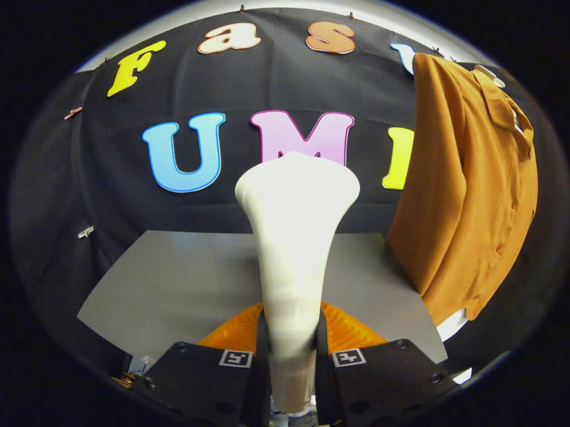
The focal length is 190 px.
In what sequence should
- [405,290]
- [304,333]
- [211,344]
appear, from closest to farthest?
[211,344], [304,333], [405,290]

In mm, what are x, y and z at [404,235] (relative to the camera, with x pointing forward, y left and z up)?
(246, -176, -36)

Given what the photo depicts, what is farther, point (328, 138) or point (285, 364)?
point (328, 138)

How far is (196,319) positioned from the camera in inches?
7.31

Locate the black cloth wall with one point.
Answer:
(104, 177)

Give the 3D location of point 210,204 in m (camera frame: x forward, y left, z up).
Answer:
(0.705, 0.284, 0.040)

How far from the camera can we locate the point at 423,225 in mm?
199

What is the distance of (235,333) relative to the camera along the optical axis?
0.09 m

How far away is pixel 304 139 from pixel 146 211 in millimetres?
710

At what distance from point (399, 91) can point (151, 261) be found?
1.04 meters

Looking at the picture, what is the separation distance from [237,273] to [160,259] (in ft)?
0.52

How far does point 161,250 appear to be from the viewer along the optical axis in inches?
12.31

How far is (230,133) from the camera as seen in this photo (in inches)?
23.44

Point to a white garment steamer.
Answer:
(294, 238)

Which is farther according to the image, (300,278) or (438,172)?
(438,172)

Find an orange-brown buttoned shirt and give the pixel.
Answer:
(466,190)

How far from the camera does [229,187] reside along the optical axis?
684 mm

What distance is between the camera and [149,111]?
0.49 m

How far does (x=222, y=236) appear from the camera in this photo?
1.146 feet

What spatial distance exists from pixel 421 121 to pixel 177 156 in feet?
2.33
